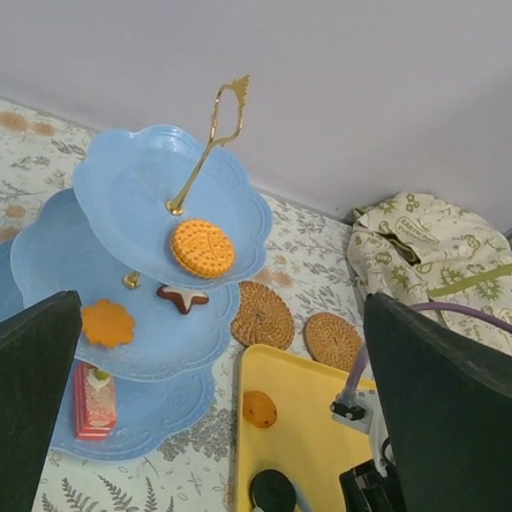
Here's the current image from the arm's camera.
[request] Is the small orange biscuit at 202,247 still farther away than 23 cm along the line the tool tip is pointing?
A) No B) Yes
[reply] A)
[request] Should the hand be moved left or right to match up with the small orange biscuit at 202,247?
A) left B) right
[reply] A)
